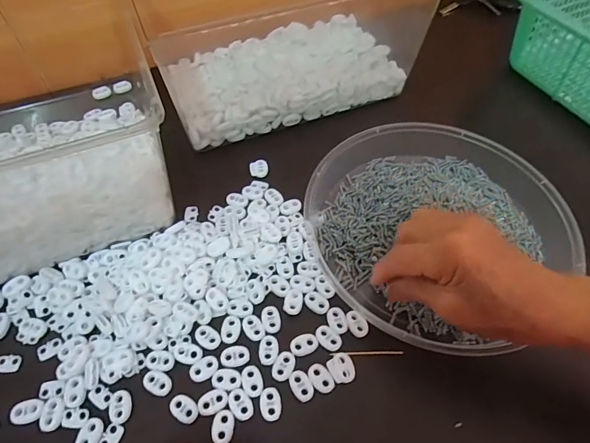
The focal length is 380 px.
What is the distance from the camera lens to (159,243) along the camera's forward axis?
34.6cm

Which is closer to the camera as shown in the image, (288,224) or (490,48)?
(288,224)

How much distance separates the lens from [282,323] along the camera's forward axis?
1.044 feet

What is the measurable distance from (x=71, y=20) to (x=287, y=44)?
10.08 inches

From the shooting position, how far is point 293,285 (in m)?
0.34

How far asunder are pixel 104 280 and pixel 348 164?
281mm

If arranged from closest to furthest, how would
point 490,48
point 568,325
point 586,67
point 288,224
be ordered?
1. point 568,325
2. point 288,224
3. point 586,67
4. point 490,48

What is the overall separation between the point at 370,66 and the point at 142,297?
374 mm

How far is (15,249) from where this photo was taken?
31.0 cm

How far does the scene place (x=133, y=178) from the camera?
0.30 m

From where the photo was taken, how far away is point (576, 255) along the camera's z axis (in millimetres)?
328

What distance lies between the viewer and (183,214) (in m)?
0.38

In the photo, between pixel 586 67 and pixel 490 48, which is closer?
pixel 586 67

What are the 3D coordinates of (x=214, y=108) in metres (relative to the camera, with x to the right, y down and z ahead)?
(-0.090, -0.124, 0.420)

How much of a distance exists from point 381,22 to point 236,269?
46.7cm

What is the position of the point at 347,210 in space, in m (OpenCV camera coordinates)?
(0.051, -0.011, 0.377)

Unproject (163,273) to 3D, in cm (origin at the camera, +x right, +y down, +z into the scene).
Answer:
(-11.3, 4.4, 32.6)

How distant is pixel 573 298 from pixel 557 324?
0.02m

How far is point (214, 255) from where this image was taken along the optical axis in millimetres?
346

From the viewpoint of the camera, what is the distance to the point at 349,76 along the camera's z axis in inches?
18.01

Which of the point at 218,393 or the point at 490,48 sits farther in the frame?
the point at 490,48

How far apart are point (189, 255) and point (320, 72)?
26.2 cm

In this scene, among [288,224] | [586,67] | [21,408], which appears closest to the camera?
[21,408]
